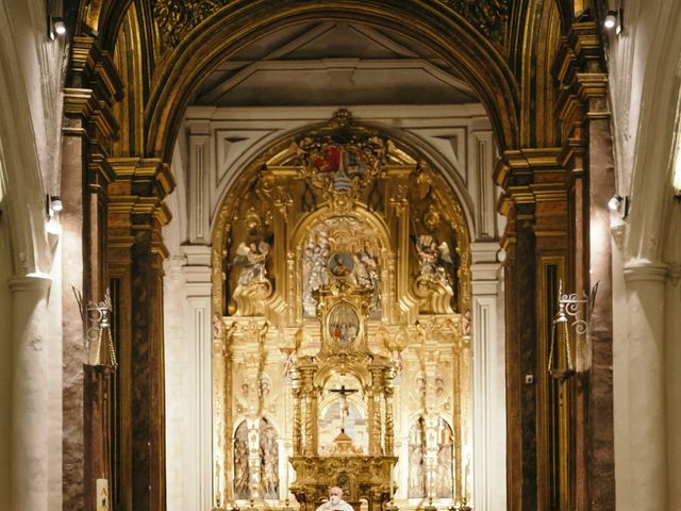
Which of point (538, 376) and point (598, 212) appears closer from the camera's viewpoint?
point (598, 212)

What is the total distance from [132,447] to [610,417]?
22.1 ft

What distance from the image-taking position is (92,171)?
1391 cm

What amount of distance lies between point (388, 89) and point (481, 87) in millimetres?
5830

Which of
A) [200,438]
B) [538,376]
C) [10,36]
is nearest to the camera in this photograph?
[10,36]

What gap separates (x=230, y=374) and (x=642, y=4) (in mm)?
13267

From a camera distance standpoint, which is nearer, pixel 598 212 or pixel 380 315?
pixel 598 212

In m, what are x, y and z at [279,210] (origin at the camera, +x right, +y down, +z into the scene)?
(-0.92, -0.68, 24.39)

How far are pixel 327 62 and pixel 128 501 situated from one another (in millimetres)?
8600

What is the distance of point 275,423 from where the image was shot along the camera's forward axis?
78.6ft

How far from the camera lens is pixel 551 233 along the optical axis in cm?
1745

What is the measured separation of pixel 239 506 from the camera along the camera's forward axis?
2356 centimetres

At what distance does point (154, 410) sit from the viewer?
17875mm

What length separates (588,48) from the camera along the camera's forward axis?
12.8 metres

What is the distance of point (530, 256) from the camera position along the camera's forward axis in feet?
58.1

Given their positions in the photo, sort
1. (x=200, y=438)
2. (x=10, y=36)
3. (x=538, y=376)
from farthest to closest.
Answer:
1. (x=200, y=438)
2. (x=538, y=376)
3. (x=10, y=36)

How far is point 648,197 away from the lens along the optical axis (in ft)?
39.1

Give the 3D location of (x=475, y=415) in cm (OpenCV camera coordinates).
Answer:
(196, 233, 2352)

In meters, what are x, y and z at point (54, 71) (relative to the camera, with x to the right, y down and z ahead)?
(-2.30, -1.48, 13.02)

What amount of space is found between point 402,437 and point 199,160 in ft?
16.7

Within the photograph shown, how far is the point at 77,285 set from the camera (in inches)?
519

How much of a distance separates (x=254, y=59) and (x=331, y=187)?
7.61ft

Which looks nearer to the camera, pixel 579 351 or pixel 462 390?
pixel 579 351
